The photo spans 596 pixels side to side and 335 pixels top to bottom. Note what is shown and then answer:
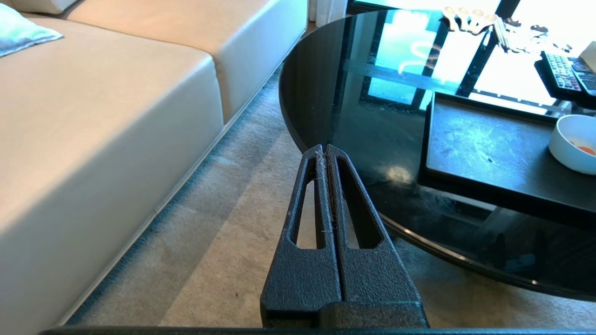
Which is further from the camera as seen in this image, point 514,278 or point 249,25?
point 249,25

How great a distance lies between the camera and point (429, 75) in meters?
0.739

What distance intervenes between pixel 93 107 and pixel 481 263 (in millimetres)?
756

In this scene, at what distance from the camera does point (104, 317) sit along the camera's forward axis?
2.481 ft

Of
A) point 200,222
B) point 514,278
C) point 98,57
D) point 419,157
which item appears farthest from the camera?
point 200,222

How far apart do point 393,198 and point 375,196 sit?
28 millimetres

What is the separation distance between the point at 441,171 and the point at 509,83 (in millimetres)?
419

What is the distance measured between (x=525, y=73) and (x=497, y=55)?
0.097 m

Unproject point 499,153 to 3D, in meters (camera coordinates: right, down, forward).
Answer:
(0.365, -0.040, 0.545)

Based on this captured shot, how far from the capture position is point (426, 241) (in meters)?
0.430

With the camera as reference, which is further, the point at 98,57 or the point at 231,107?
the point at 231,107

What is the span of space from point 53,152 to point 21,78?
0.980 ft

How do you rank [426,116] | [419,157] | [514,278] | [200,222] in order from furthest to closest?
[200,222]
[426,116]
[419,157]
[514,278]

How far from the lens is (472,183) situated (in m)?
0.489

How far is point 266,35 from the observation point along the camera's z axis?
1.122 m

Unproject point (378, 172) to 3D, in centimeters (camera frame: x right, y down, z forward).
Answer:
(13.6, -0.5, 51.4)

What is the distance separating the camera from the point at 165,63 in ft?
2.547

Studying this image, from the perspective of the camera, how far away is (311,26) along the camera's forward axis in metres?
2.006

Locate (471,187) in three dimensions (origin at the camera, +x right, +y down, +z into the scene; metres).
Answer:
(0.284, 0.019, 0.495)

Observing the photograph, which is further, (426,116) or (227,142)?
(227,142)

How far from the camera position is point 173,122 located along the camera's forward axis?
29.79 inches

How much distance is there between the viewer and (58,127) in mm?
588

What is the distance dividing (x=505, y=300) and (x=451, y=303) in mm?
147
